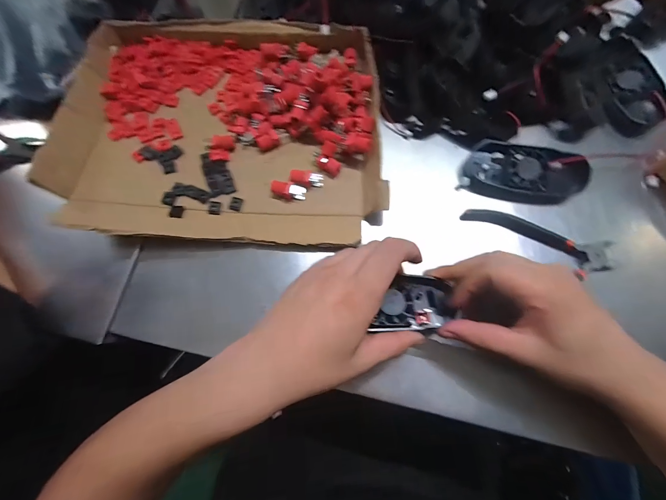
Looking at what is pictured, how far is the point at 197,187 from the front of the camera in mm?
306

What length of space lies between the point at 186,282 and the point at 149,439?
0.262 meters

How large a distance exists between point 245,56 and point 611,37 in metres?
0.446

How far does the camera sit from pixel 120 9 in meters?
0.377

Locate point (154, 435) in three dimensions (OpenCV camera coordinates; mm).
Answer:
(-128, 133, 206)

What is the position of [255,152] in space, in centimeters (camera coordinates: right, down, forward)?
(-8.8, -11.0, 32.3)

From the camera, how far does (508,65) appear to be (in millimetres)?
305

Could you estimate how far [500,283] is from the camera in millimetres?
207

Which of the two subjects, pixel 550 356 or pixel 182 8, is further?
pixel 182 8

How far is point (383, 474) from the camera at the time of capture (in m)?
0.518

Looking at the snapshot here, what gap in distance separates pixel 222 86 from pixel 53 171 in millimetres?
197

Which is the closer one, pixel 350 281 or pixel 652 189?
pixel 350 281

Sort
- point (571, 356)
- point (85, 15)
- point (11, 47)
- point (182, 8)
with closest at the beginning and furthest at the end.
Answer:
point (571, 356)
point (11, 47)
point (85, 15)
point (182, 8)

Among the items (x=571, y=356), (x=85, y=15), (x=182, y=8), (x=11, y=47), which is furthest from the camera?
(x=182, y=8)

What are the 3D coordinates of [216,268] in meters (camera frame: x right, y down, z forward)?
(-0.195, 0.032, 0.480)

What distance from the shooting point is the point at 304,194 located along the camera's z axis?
0.998 feet

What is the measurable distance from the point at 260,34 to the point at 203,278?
1.136 ft

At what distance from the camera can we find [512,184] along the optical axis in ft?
0.960

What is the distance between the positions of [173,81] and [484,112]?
0.361 metres

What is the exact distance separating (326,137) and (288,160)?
5.1 centimetres

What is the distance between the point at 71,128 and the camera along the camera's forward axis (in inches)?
12.16

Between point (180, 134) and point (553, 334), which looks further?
point (180, 134)

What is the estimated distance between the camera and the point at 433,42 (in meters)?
0.332
